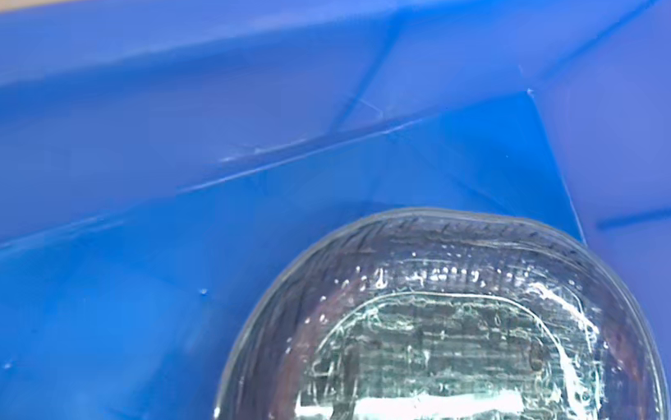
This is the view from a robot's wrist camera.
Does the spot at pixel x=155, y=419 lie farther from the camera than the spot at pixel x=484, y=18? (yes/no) Yes.
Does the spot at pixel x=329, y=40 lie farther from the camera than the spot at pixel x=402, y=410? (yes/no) No.
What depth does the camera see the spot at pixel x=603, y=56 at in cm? 17.4 centimeters.
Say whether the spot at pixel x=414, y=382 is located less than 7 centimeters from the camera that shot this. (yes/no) No.
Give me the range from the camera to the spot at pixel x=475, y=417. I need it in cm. 16.5 centimeters.
